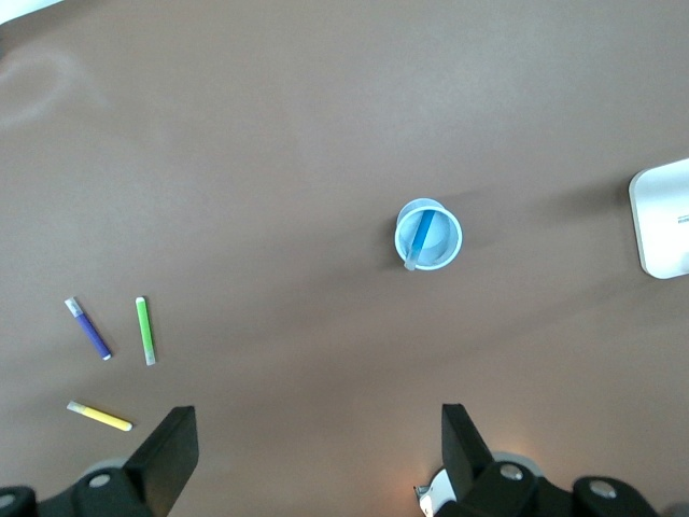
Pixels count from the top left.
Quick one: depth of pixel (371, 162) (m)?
0.644 m
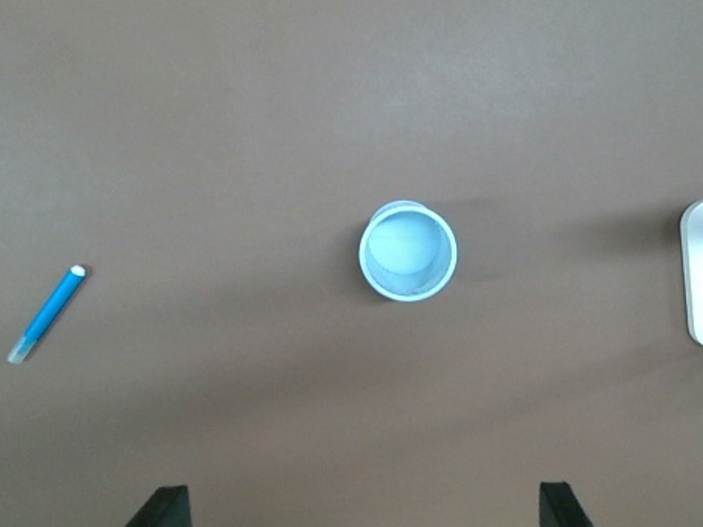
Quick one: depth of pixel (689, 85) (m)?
0.596 m
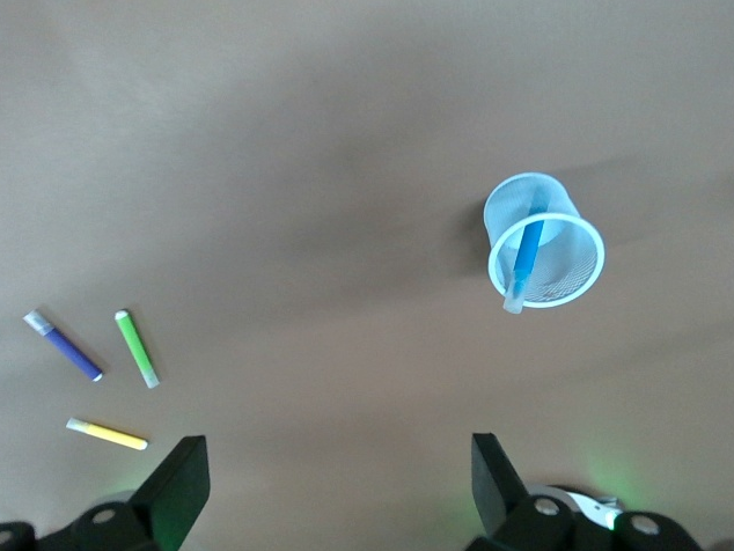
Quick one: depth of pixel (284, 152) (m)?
0.447 m
